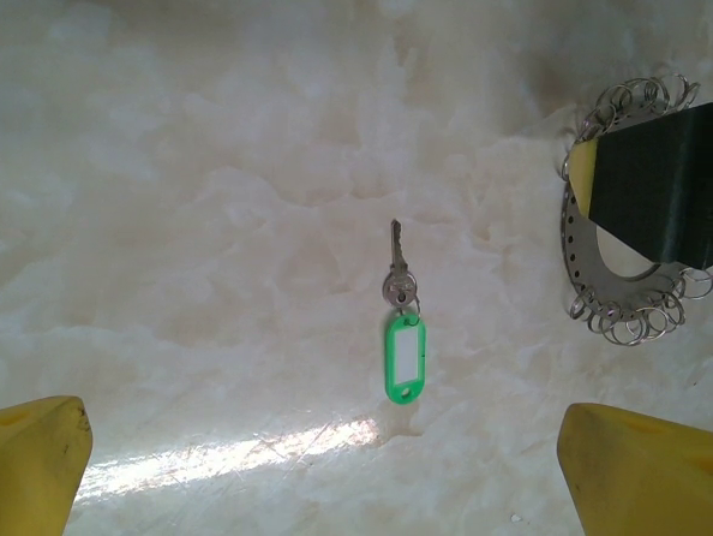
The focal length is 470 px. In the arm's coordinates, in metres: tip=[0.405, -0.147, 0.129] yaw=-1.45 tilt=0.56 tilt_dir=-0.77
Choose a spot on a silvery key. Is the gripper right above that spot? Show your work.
Silvery key: at (397, 262)
Where the gripper would land: (202, 306)
Offset right in the image ≈ 0.094 m
Offset up in the image ≈ 0.013 m
Image right, in the arm's axes = (cos(yaw), sin(yaw)) = (cos(-1.45), sin(-1.45)) = (0.121, -0.993)
Image up, in the arm's axes = (-sin(yaw), cos(yaw)) = (0.993, 0.121)
Move = offset right * image right + offset up * image up = 0.094 * (0.121, -0.993) + 0.013 * (0.993, 0.121) = (0.024, -0.092) m
New position = tip + move = (0.405, -0.147) + (0.024, -0.092) = (0.429, -0.239) m
Distance to move = sqrt(0.024^2 + (-0.092)^2) = 0.095 m
Lined up (within 0.02 m)? 0.095 >= 0.02, so no
